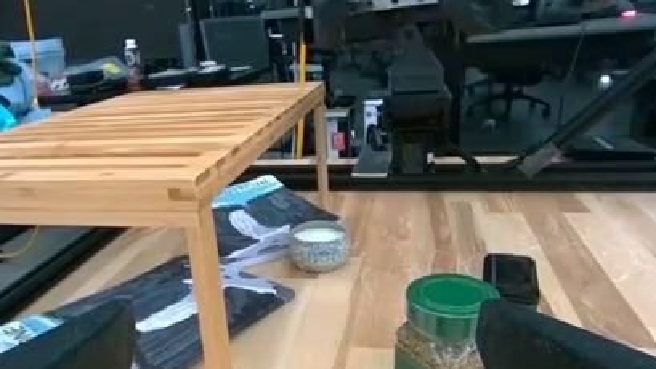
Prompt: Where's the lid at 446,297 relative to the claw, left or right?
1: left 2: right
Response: 2

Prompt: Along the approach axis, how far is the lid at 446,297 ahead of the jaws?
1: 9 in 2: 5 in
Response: 2

